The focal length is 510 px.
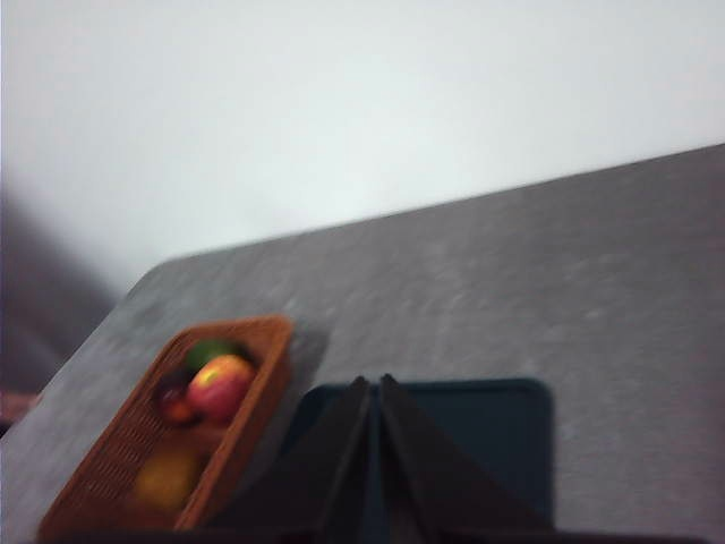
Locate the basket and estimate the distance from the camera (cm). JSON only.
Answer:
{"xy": [263, 389], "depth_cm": 53.4}

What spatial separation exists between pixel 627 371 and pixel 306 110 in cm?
55.0

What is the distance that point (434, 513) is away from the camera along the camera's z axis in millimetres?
69

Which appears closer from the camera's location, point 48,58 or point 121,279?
point 48,58

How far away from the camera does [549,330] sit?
519mm

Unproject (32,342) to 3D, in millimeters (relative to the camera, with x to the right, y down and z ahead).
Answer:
(-899, 192, 1359)

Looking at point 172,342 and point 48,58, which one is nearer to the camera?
point 172,342

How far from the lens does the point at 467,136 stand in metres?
0.719

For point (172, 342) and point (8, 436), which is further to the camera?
point (8, 436)

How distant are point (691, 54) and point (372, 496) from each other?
1.934 ft

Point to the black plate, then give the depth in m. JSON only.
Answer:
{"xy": [499, 431], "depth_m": 0.450}

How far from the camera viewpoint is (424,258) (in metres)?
0.701

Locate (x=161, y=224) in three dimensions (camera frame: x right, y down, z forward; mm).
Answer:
(-413, -90, 1007)

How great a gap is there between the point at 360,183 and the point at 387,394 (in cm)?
72.8

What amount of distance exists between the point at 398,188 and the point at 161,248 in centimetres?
54.4

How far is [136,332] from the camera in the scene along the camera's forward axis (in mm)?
863

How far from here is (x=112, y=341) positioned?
2.857ft

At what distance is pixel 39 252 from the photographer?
1.189 metres

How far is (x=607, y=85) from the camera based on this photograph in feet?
2.060
